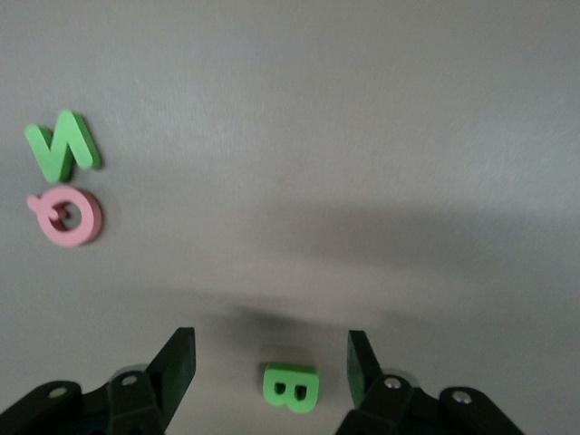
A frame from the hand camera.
1. After rotating the image 180 degrees, would the pink letter located at <49, 206> be shown higher than the small green letter located at <291, 385>?
no
2. If the small green letter located at <291, 385>'s image x-coordinate (increasing rightward) were mistakenly reported using the pink letter located at <49, 206>'s, would the value be too large or too small?
too small
3. Which has less clearance from the photo's top edge, the small green letter located at <291, 385> or the pink letter located at <49, 206>?
the pink letter
